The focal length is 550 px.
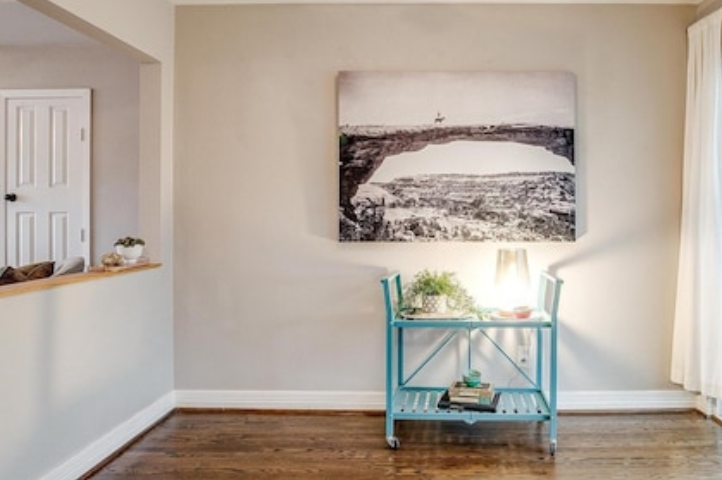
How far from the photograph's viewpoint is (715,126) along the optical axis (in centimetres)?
272

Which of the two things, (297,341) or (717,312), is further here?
(297,341)

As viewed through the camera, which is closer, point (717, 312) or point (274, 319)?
point (717, 312)

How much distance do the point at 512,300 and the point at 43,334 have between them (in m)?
2.22

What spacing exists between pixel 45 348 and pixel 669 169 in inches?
130

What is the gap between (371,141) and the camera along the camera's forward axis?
10.6ft

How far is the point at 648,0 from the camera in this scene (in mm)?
2983

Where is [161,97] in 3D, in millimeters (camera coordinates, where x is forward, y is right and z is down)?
(3315, -1142, -834)

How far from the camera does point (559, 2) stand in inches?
121

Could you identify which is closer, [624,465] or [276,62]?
[624,465]

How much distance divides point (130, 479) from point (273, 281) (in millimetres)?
1225

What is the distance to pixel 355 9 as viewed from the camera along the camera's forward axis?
326 centimetres

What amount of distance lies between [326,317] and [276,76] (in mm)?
1480

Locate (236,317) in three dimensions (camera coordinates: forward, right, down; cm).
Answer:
(344, -73, 46)

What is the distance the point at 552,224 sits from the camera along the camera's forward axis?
3.11 meters

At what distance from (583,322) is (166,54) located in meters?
2.94

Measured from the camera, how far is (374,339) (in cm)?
333

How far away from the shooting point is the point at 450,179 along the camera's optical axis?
3176 mm

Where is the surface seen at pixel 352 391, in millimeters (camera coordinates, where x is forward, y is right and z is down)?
(3360, -39, 906)

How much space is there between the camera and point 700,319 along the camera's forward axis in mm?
2835

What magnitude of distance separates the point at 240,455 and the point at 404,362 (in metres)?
1.02
